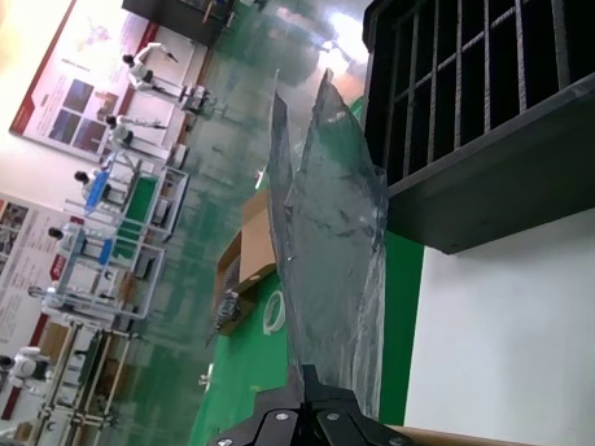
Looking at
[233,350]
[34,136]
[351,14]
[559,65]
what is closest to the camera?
[559,65]

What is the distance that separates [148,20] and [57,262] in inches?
159.35

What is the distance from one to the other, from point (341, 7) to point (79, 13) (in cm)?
568.1

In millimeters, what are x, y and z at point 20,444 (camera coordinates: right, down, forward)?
(-3303, 2628, 6035)

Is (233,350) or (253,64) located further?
(253,64)

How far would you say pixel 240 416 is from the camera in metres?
1.096

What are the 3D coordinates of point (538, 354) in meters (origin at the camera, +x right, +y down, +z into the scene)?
(0.227, 0.124, 0.491)

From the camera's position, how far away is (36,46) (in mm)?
7388

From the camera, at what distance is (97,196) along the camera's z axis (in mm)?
6133

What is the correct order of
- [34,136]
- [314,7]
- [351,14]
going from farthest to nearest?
1. [34,136]
2. [314,7]
3. [351,14]

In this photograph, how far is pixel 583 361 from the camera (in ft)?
1.477

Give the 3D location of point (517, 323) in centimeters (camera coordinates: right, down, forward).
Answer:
(22.2, 10.1, 52.3)

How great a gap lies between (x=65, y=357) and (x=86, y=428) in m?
0.946

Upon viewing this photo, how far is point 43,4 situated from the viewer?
7.487 meters

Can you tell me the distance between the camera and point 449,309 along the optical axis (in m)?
0.613

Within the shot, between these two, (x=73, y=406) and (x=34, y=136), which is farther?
(x=34, y=136)

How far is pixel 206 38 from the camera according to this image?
8022 millimetres

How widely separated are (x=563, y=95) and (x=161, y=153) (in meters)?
7.409

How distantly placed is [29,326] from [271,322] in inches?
274.47

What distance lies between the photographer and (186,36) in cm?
810.5

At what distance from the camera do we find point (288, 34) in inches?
191.21

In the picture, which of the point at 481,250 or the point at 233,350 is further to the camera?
the point at 233,350

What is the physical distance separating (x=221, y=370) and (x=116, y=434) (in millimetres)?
5437
